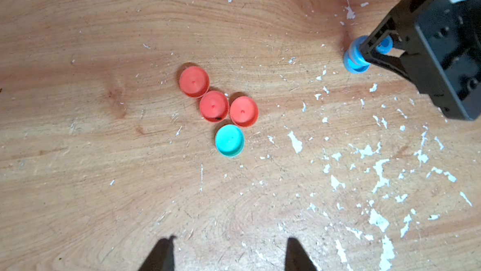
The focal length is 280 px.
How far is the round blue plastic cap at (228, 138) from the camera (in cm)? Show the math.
True span ≈ 2.7 cm
Opposite edges: (219, 129), (241, 151)
Apparent span = √((241 - 219)² + (151 - 129)²) = 31 px
Depth = focal length × true span / apparent span = 280 × 2.7 / 31 = 24.4 cm
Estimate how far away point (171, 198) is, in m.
0.24
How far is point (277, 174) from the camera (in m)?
0.26
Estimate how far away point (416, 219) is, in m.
0.28
